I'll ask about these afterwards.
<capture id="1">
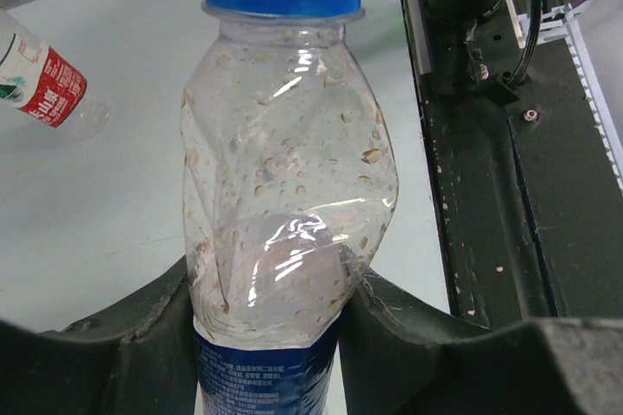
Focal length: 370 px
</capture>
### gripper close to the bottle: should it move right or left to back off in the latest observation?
Right.

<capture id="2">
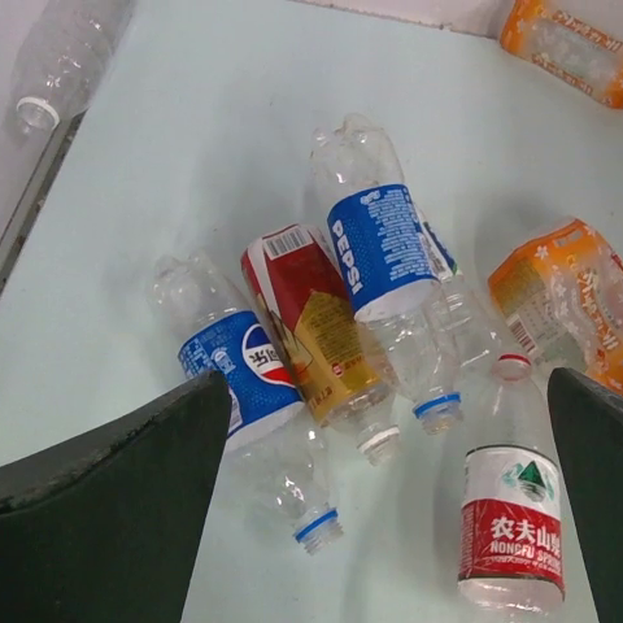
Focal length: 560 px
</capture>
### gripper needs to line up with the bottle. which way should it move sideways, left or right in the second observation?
Left.

